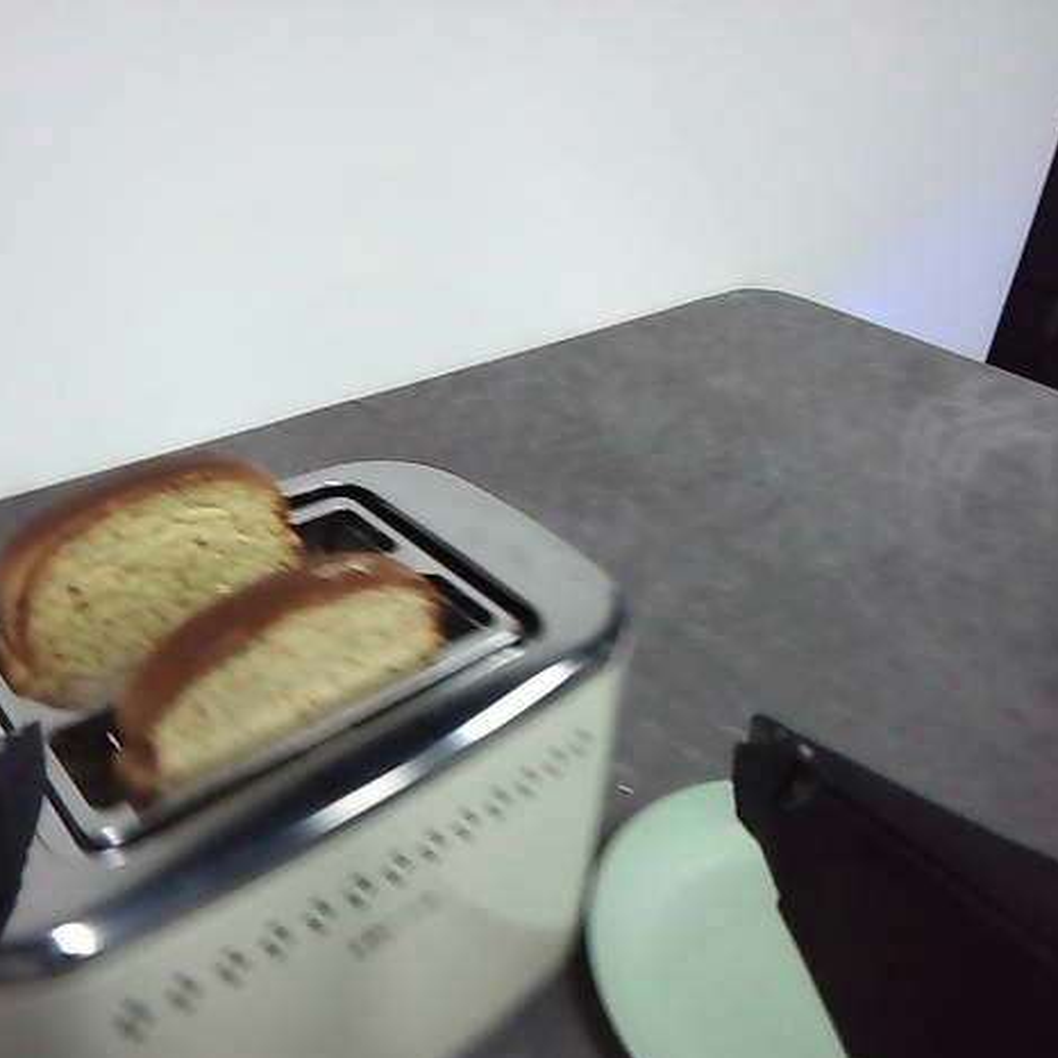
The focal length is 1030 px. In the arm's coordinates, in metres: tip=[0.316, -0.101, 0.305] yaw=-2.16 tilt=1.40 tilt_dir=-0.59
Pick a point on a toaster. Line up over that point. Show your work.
Toaster: at (316, 918)
Where the gripper would land: below the image
Error right in the image ≈ -0.024 m
Error up in the image ≈ 0.101 m
Image right, in the arm's axes = (cos(yaw), sin(yaw)) = (cos(-2.16), sin(-2.16)) = (-0.556, -0.831)
Image up, in the arm's axes = (-sin(yaw), cos(yaw)) = (0.831, -0.556)
Move = error right × image right + error up × image up = -0.024 × (-0.556, -0.831) + 0.101 × (0.831, -0.556) = (0.097, -0.036) m
Goal = tip + move = (0.316, -0.101) + (0.097, -0.036) = (0.413, -0.137) m
Distance to move = √(0.097² + (-0.036)²) = 0.103 m
Lined up before moving (within 0.02 m)? 0.103 ≥ 0.02, so no
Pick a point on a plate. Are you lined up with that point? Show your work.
Plate: at (704, 986)
Where the gripper would land: below the image
Error right in the image ≈ 0.126 m
Error up in the image ≈ 0.177 m
Image right, in the arm's axes = (cos(yaw), sin(yaw)) = (cos(-2.16), sin(-2.16)) = (-0.556, -0.831)
Image up, in the arm's axes = (-sin(yaw), cos(yaw)) = (0.831, -0.556)
Move = error right × image right + error up × image up = 0.126 × (-0.556, -0.831) + 0.177 × (0.831, -0.556) = (0.077, -0.203) m
Goal = tip + move = (0.316, -0.101) + (0.077, -0.203) = (0.393, -0.304) m
Distance to move = √(0.077² + (-0.203)²) = 0.217 m
Lined up (within 0.02 m)? 0.217 ≥ 0.02, so no
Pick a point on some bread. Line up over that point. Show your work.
Bread: at (130, 557)
Where the gripper would land: below the image
Error right in the image ≈ -0.088 m
Error up in the image ≈ 0.190 m
Image right, in the arm's axes = (cos(yaw), sin(yaw)) = (cos(-2.16), sin(-2.16)) = (-0.556, -0.831)
Image up, in the arm's axes = (-sin(yaw), cos(yaw)) = (0.831, -0.556)
Move = error right × image right + error up × image up = -0.088 × (-0.556, -0.831) + 0.190 × (0.831, -0.556) = (0.207, -0.033) m
Goal = tip + move = (0.316, -0.101) + (0.207, -0.033) = (0.523, -0.134) m
Distance to move = √(0.207² + (-0.033)²) = 0.210 m
Lined up before moving (within 0.02 m)? 0.210 ≥ 0.02, so no
